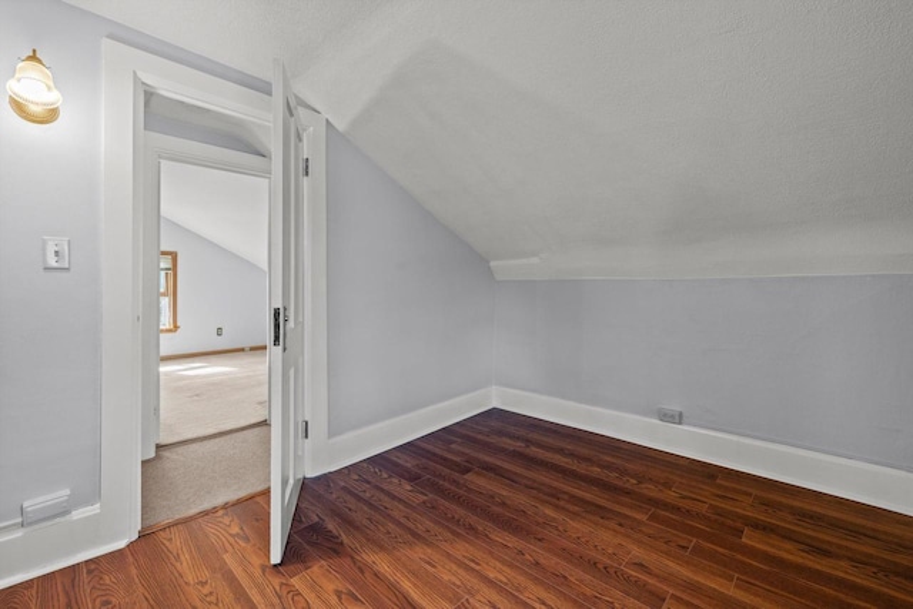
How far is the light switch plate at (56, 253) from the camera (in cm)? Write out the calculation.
Edge pixels: (56, 237), (56, 269)
Real size ≈ 12.0 cm
Apparent size = 269 - 237 = 32 px
Focal length ≈ 410 px
Distance from the camera = focal length × real size / apparent size = 410 × 12.0 / 32 = 153.8 cm
